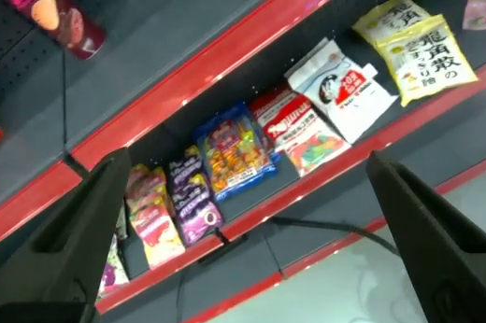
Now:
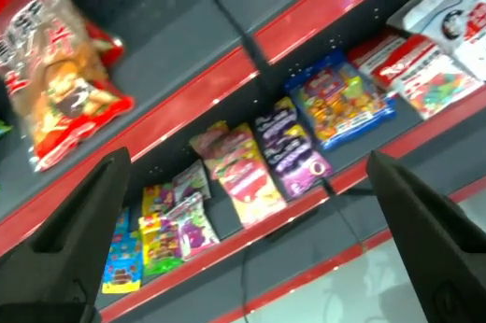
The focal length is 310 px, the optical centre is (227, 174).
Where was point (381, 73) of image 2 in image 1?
[269, 130]
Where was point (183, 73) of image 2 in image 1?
[22, 178]
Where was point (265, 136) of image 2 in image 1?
[175, 181]
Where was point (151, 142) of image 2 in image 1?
[4, 232]
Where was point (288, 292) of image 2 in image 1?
[220, 313]
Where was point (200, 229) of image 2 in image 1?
[113, 268]
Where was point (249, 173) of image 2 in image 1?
[154, 218]
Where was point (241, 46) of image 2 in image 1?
[62, 160]
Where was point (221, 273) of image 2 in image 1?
[161, 293]
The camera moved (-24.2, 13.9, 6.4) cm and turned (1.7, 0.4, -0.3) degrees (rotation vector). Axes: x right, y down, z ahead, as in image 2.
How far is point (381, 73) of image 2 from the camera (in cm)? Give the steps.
Same point in image 1: (269, 130)
Lens distortion: small
Corrected for the turn = (269, 130) rotated by (-1.7, -0.4, 0.3) degrees = (267, 140)
Parallax in x = 267 - 381 = -114 px
Pixels from centre = 267 - 227 = 40 px
Depth = (focal length * move right - pixels from centre * move ahead) / parallax = (310 * (-24.2) - 40 * 6.4) / (-114) = (-7502 - 256) / (-114) = -7758 / (-114) = 68.1 cm
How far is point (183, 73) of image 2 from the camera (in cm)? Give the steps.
Same point in image 1: (22, 178)
Lens distortion: small
Corrected for the turn = (22, 178) rotated by (-1.7, -0.4, 0.3) degrees = (19, 186)
Parallax in x = 19 - 183 = -164 px
Pixels from centre = 19 - 227 = -208 px
Depth = (focal length * move right - pixels from centre * move ahead) / parallax = (310 * (-24.2) - (-208) * 6.4) / (-164) = (-7502 - (-1331.2)) / (-164) = -6170.8 / (-164) = 37.6 cm
